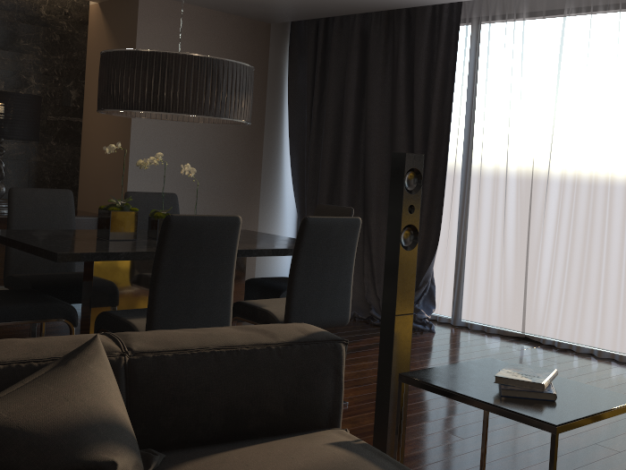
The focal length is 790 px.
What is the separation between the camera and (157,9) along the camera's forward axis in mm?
6482

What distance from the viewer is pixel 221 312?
3566 mm

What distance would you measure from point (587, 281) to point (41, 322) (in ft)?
11.7

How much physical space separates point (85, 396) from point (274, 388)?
60cm

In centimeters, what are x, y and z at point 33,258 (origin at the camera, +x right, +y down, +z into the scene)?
(-162, 13, 484)

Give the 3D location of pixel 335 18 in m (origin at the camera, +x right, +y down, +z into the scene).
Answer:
(0.20, -1.93, 6.93)

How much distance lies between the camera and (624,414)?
4073mm

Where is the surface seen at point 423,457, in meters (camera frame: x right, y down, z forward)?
(0.47, 0.94, 3.37)

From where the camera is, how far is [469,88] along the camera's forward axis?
616 cm

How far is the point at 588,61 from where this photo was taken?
534cm

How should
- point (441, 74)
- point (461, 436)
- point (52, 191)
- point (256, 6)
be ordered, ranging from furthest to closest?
point (256, 6)
point (441, 74)
point (52, 191)
point (461, 436)

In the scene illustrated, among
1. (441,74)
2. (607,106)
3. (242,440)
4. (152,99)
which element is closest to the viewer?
(242,440)

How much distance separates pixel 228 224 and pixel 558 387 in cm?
163

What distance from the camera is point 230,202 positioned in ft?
23.5

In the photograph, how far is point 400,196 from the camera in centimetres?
278

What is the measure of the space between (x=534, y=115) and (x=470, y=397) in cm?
390

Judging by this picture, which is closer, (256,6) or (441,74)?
(441,74)

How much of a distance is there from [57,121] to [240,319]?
3.76 m

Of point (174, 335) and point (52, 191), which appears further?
point (52, 191)

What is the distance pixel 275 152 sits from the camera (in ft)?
24.5

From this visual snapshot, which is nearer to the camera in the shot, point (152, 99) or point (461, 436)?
point (461, 436)

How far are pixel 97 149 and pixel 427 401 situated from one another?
4.01 meters

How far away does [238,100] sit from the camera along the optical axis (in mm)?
4142
